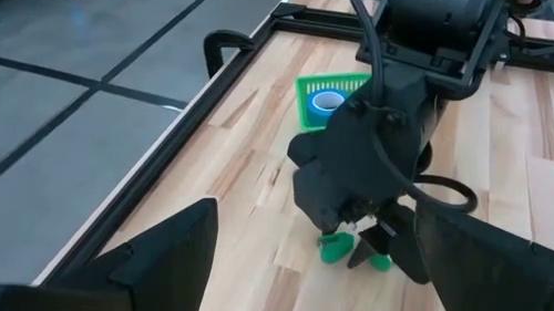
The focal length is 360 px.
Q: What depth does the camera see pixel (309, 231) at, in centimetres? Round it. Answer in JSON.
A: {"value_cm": 41}
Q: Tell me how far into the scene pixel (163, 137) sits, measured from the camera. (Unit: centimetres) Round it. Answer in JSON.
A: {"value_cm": 51}
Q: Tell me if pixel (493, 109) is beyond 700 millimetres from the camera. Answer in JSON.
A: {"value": false}
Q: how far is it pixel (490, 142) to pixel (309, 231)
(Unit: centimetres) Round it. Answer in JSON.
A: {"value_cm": 29}
